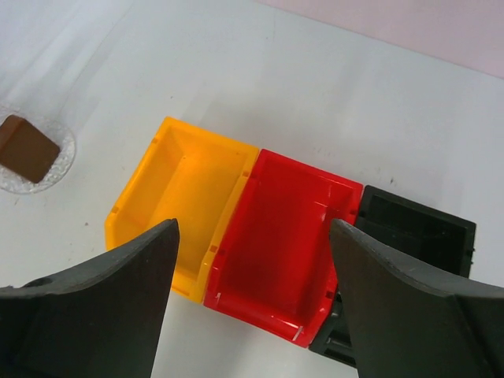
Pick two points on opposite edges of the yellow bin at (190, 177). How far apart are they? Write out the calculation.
True size ≈ 11.7 cm
Edge pixels: (126, 186), (227, 225)
Size in the image = √((227 − 126)² + (225 − 186)²) = 108 px
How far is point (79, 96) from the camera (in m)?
0.468
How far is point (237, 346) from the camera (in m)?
0.348
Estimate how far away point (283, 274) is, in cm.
37.4
